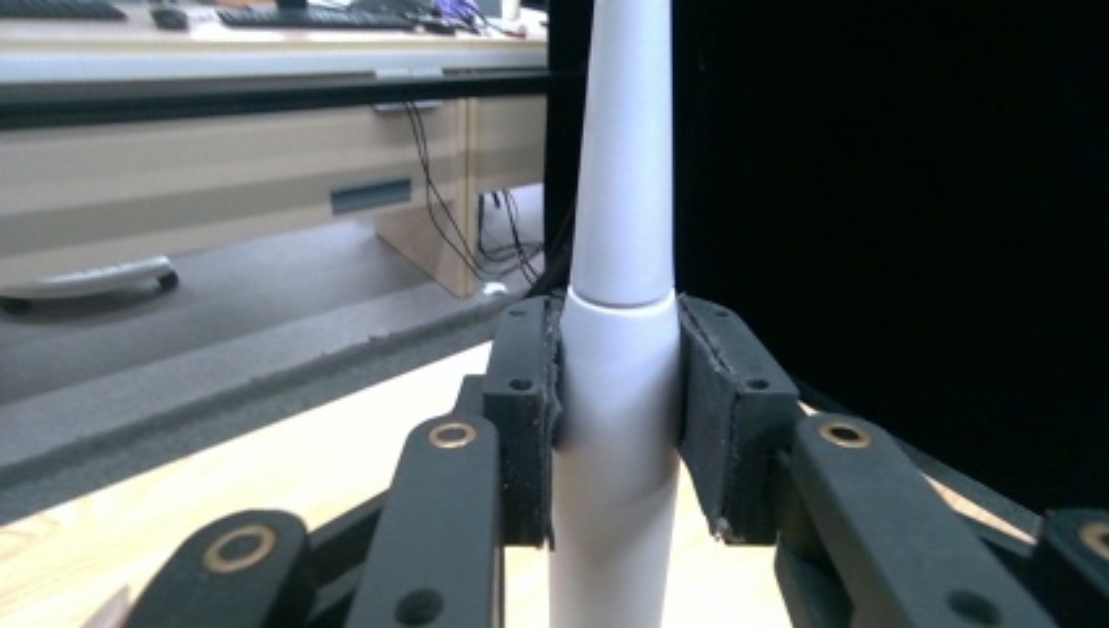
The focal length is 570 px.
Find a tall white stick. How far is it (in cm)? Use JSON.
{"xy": [613, 453], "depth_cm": 9.7}
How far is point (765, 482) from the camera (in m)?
0.080
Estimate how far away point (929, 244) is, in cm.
59.8
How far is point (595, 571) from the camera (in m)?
0.114
